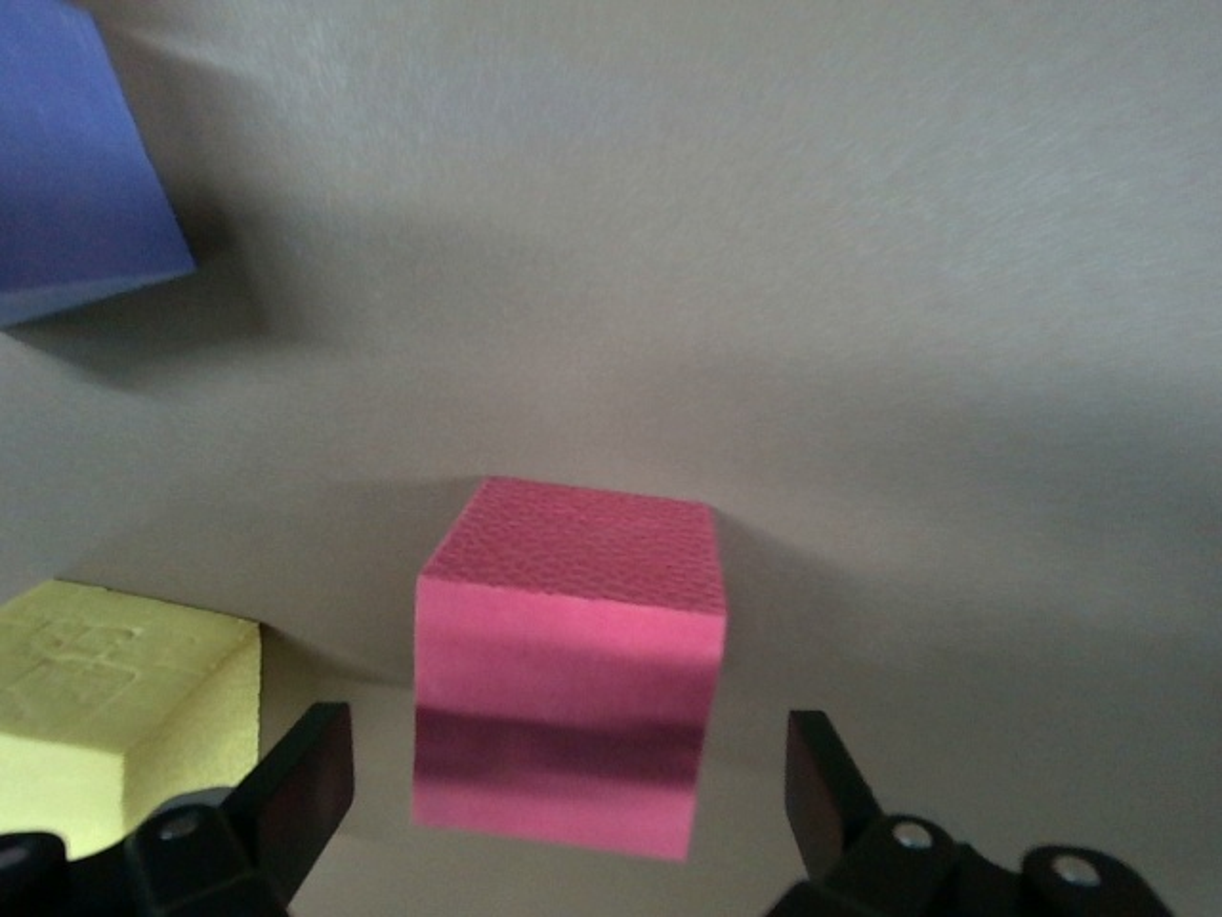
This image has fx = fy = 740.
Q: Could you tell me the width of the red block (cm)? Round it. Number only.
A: 6
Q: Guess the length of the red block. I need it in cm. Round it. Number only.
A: 8
